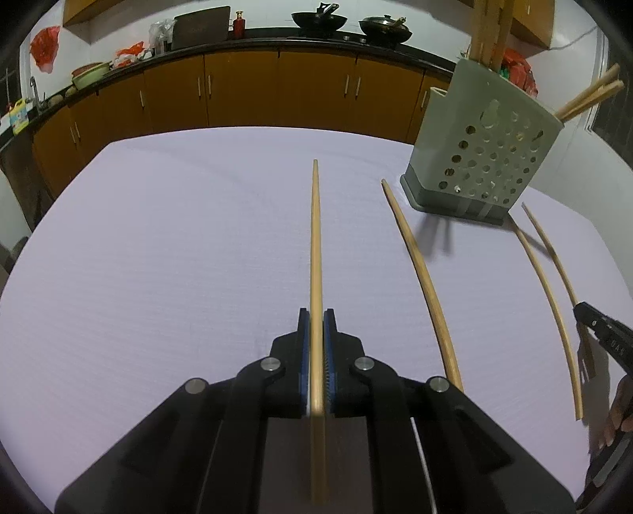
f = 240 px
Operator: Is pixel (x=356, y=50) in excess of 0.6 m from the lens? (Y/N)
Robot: Y
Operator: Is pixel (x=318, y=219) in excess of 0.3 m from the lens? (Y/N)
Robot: N
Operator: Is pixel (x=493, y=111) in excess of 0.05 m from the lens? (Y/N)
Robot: Y
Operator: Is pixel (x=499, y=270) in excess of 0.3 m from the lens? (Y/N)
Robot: N
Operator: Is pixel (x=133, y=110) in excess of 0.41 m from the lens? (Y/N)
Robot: Y
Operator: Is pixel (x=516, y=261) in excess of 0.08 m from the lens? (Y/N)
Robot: Y
